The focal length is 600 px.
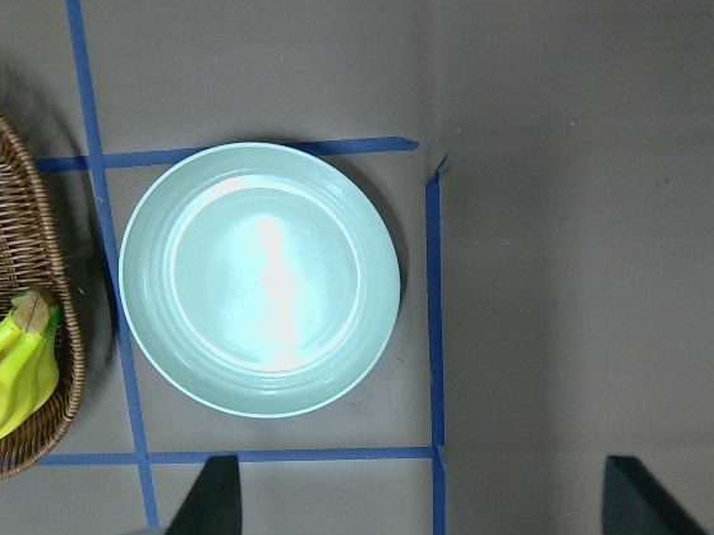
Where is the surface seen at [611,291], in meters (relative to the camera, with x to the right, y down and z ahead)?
(0.186, 0.018, 0.432)

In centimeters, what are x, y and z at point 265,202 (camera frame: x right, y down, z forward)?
(-6.5, -4.6, 42.6)

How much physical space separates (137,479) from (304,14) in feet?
1.270

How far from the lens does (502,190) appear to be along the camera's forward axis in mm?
420

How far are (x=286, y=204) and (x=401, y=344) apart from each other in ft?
0.444

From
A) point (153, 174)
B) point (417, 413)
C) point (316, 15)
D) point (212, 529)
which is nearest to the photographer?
point (212, 529)

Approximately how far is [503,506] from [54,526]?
15.07 inches

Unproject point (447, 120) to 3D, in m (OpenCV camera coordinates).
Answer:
(0.062, -0.101, 0.410)

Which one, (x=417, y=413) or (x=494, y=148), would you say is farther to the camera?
(x=417, y=413)

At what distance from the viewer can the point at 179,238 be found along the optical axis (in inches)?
17.05

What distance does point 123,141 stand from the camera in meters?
0.427

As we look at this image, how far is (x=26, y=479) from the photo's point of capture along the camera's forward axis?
0.503 meters

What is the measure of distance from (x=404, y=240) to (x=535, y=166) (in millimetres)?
105

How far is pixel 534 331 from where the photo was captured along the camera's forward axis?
0.443 meters

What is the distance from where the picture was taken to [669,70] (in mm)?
394

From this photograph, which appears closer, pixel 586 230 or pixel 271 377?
pixel 586 230

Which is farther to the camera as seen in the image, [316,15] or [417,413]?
[417,413]

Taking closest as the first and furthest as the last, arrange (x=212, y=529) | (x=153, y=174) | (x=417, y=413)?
(x=212, y=529) < (x=153, y=174) < (x=417, y=413)

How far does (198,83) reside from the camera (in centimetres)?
41.4

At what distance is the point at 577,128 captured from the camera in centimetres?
40.6

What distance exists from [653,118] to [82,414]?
483 millimetres

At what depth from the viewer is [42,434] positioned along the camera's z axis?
0.452 meters

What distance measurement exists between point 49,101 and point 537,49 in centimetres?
33.7
